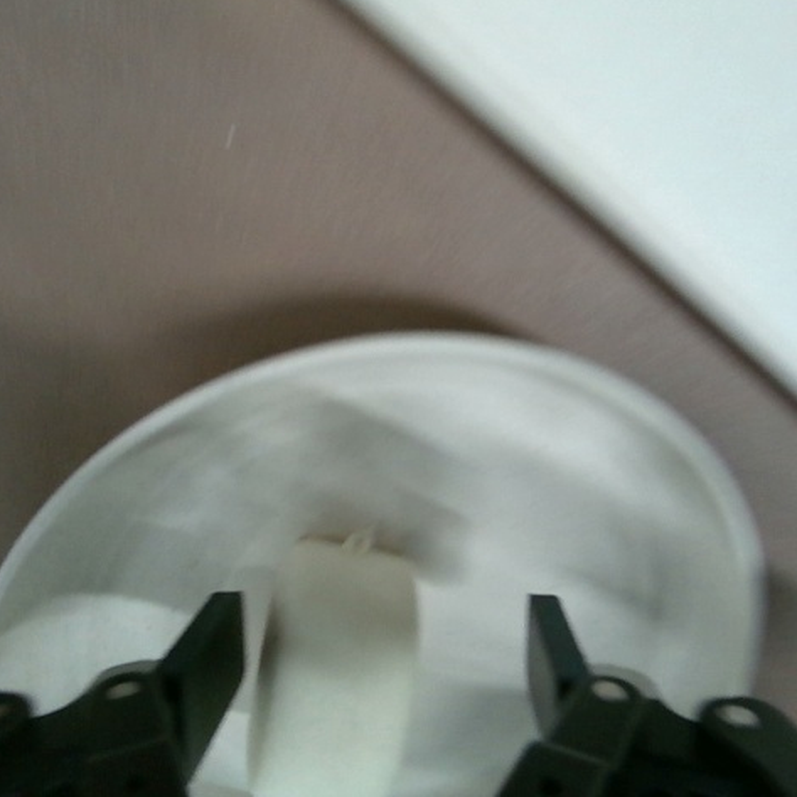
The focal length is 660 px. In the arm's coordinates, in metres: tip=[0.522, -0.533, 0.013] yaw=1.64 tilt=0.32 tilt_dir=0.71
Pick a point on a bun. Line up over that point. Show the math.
Bun: at (336, 663)
Going straight down, the gripper lands at: (383, 646)
Error right in the image ~ -0.013 m
Error up in the image ~ 0.016 m (measured in the arm's xy plane; from this camera angle, the point appears below the landing spot)
Image right, in the arm's axes = (cos(yaw), sin(yaw)) = (cos(1.64), sin(1.64)) = (-0.069, 0.998)
Image up, in the arm's axes = (-sin(yaw), cos(yaw)) = (-0.998, -0.069)
Move = error right * image right + error up * image up = -0.013 * (-0.069, 0.998) + 0.016 * (-0.998, -0.069) = (-0.015, -0.014) m
New position = tip + move = (0.522, -0.533) + (-0.015, -0.014) = (0.507, -0.547) m
Length of the move = sqrt((-0.015)**2 + (-0.014)**2) = 0.021 m
Lined up to begin with (within 0.02 m)? 0.021 >= 0.02, so no
